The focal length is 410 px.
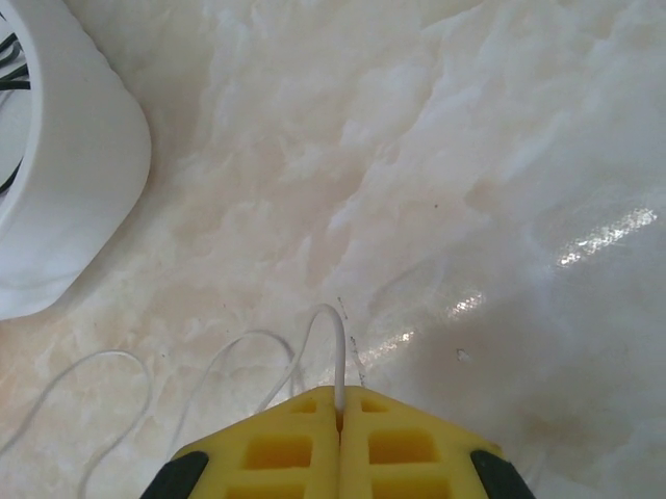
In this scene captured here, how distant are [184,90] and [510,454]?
20.9 cm

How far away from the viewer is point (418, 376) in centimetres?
15.2

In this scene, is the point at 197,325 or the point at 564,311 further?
the point at 197,325

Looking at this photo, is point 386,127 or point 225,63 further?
point 225,63

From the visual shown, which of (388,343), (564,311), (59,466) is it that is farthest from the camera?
(59,466)

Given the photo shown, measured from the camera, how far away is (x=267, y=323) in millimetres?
177

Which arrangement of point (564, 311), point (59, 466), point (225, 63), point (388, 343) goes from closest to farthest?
1. point (564, 311)
2. point (388, 343)
3. point (225, 63)
4. point (59, 466)

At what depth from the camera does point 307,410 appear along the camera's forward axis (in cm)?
8.0

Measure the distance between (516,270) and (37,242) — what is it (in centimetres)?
18.6

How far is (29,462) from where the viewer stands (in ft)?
0.76

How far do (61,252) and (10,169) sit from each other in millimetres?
104

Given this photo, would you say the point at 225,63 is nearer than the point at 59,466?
Yes

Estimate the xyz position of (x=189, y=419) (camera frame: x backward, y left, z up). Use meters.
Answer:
(-0.191, 0.067, -0.078)

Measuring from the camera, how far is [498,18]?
146 mm

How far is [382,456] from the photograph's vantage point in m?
0.07

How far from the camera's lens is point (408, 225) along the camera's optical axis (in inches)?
6.14

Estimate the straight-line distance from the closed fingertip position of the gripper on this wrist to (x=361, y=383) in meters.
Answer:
0.07

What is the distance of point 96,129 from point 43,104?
24mm

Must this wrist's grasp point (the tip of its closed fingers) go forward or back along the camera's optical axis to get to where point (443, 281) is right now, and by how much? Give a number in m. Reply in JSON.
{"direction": "forward", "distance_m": 0.057}

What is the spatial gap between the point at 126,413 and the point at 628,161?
0.788ft

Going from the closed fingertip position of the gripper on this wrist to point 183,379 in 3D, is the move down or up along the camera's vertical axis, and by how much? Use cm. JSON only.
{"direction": "down", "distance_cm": 2.4}

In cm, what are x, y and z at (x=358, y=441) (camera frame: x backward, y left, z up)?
(-6.7, -0.4, -3.1)

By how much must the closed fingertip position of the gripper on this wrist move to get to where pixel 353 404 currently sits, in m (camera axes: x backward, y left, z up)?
(0.012, -0.003, 0.005)

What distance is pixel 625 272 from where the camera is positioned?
129 mm

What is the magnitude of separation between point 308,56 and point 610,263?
0.14 m

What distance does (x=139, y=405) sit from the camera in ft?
0.66

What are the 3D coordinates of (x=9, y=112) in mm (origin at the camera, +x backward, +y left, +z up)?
(-245, 196, 85)
